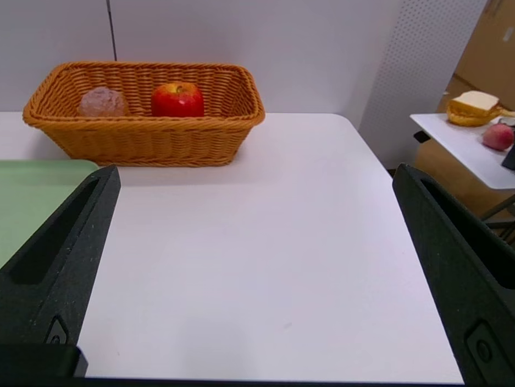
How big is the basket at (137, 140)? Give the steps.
Physical span ≈ 28.4 cm
Opposite edges: (23, 111), (264, 116)
Span in pixels = √((264 − 23)² + (116 − 111)²) = 241 px
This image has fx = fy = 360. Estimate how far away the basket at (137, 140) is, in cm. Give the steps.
Distance = focal length × physical span ÷ span in pixels = 360 × 28.4 ÷ 241 = 42.4 cm
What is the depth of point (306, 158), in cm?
53.4
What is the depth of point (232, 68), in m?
0.551
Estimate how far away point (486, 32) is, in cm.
242.5
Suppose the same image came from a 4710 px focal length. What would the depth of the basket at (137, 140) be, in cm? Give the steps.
Distance = focal length × physical span ÷ span in pixels = 4710 × 28.4 ÷ 241 = 555.0 cm
